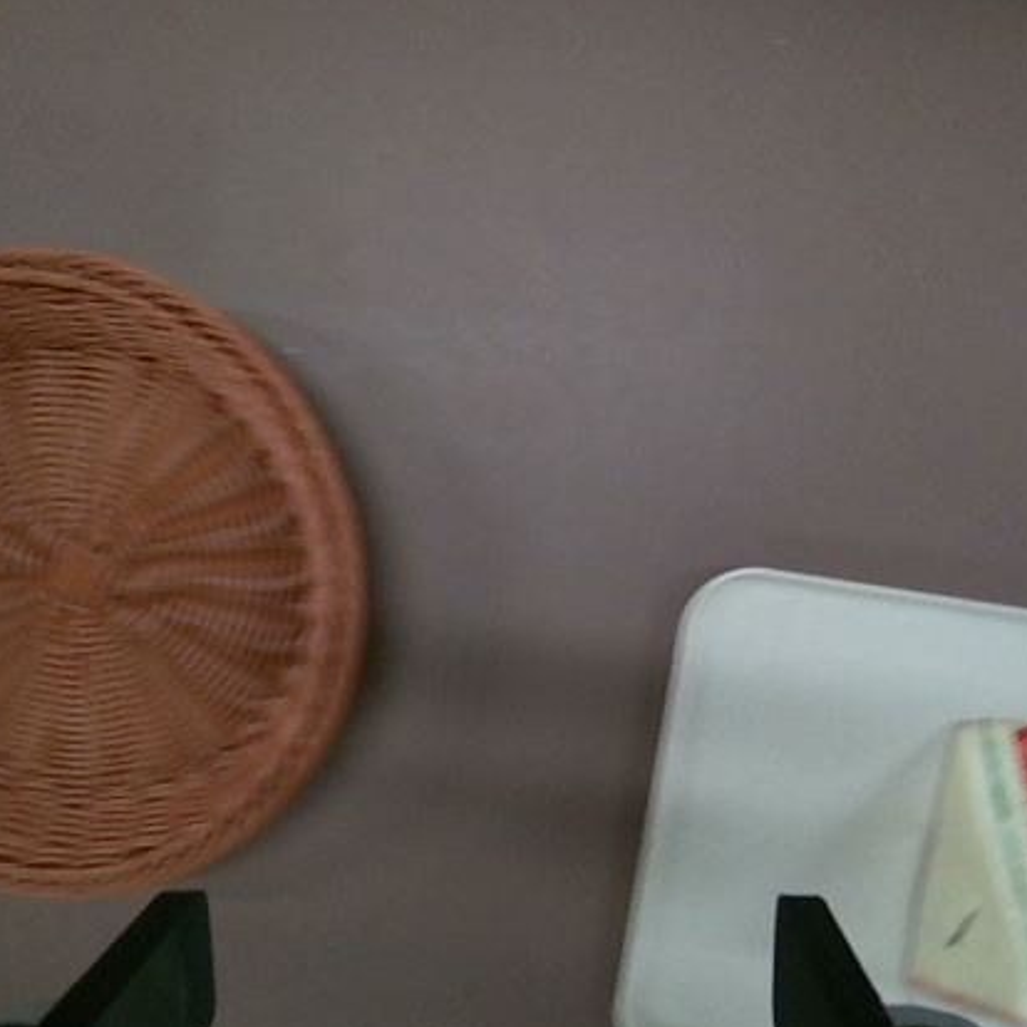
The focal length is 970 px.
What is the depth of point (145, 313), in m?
0.418
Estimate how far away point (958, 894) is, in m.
0.479
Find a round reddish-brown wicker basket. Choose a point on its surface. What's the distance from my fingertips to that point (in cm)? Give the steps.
Where the fingertips would meet: pixel (501, 906), depth ≈ 16.3 cm
Round reddish-brown wicker basket: pixel (73, 579), depth ≈ 46.7 cm
Forward = object depth - fingertip depth = 46.7 - 16.3 = 30.4 cm
Right of the fingertips ≈ -23.2 cm
Down from the fingertips ≈ -6.2 cm
Distance = √(forward² + right² + down²) = √(30.4² + (-23.2)² + (-6.2)²) = 38.7 cm
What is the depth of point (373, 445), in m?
0.471
